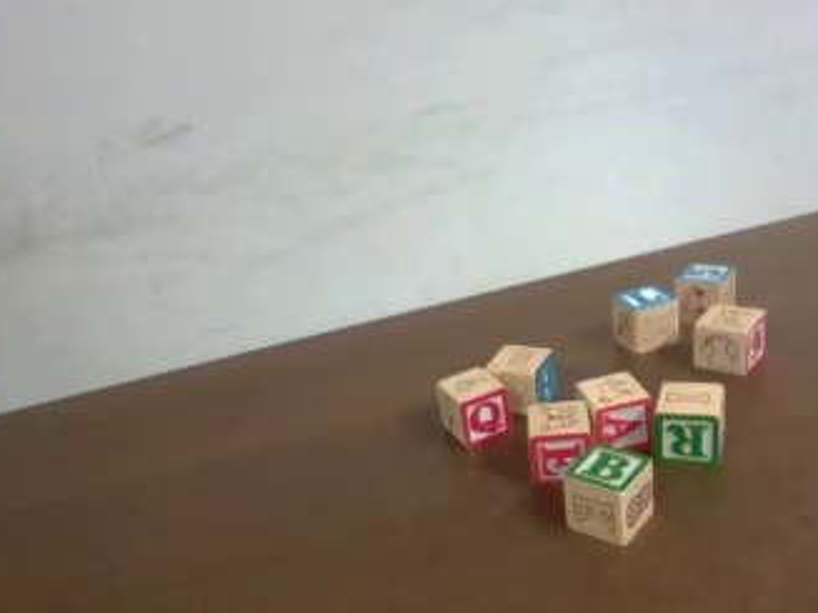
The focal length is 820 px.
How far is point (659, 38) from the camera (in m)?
0.567
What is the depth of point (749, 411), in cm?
43.4
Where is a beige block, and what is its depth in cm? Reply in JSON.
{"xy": [731, 329], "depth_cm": 45.5}
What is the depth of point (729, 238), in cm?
64.2
